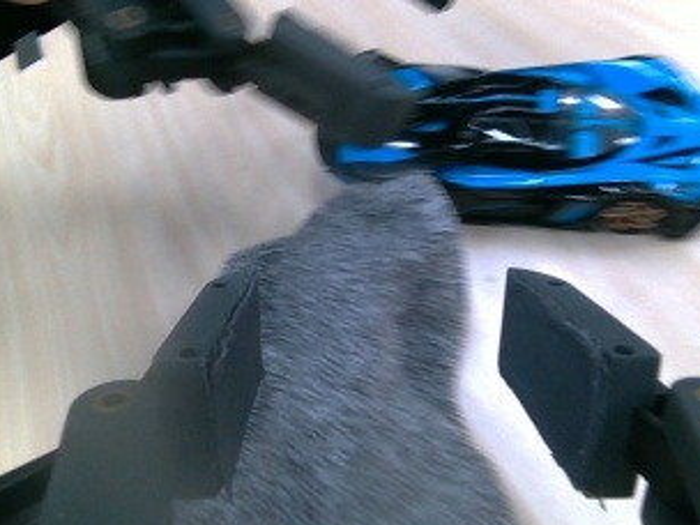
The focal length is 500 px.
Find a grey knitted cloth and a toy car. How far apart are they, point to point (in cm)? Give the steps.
Grey knitted cloth: pixel (394, 491), depth: about 11.0 cm
Toy car: pixel (588, 143), depth: about 17.6 cm
Gap across the image: about 12.1 cm
Depth gap = 17.6 - 11.0 = 6.6 cm
Total distance = sqrt(gap across the image^2 + depth gap^2) = sqrt(12.1^2 + 6.6^2) = 13.8 cm
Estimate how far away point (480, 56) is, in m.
0.247
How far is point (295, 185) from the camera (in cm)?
23.9
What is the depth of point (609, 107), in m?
0.181
